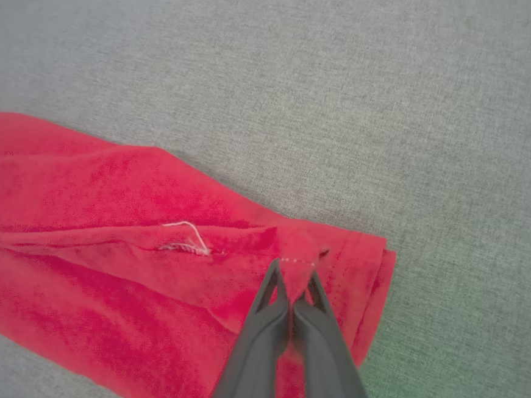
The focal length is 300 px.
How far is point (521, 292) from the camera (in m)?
0.138
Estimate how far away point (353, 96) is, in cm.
18.2
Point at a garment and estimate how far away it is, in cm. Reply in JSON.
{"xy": [71, 237], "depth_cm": 15.6}
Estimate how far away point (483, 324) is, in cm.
13.7
